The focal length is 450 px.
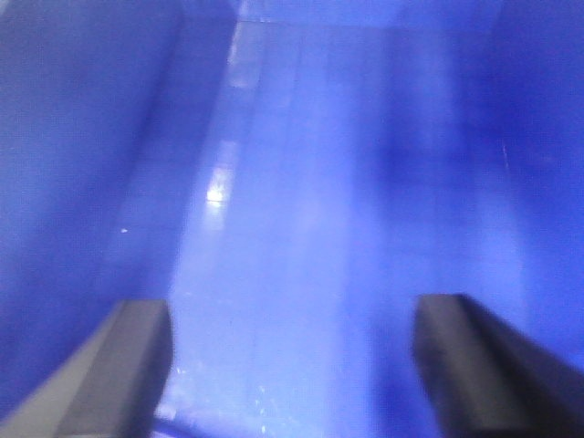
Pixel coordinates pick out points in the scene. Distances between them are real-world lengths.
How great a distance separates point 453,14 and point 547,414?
1.407 ft

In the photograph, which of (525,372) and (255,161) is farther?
(255,161)

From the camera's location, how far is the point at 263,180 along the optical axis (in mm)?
371

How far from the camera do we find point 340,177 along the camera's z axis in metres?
0.371

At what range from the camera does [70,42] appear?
275 mm

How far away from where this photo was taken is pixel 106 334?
0.095 m

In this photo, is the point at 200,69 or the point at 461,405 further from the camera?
the point at 200,69

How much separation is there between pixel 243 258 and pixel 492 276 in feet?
0.592

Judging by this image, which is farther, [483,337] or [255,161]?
[255,161]

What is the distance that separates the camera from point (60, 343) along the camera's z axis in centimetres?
29.4

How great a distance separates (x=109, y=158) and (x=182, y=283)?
4.17 inches

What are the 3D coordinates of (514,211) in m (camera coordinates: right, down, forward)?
(0.171, 0.006, 0.351)

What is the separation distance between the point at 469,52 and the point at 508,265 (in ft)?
0.724

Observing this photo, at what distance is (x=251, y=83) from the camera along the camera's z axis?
42.4 centimetres

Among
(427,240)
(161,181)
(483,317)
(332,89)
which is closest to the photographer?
(483,317)

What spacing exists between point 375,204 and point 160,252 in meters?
0.169

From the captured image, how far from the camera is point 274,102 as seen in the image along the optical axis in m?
0.413

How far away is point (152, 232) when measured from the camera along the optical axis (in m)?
0.347

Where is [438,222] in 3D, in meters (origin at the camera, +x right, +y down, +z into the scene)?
(0.113, 0.014, 0.349)

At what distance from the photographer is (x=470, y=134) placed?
39.1 cm

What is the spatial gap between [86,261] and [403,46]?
344mm

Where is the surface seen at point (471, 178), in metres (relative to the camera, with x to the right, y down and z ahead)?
(0.145, -0.020, 0.368)

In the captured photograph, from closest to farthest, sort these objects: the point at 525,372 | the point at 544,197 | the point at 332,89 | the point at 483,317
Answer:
the point at 525,372, the point at 483,317, the point at 544,197, the point at 332,89
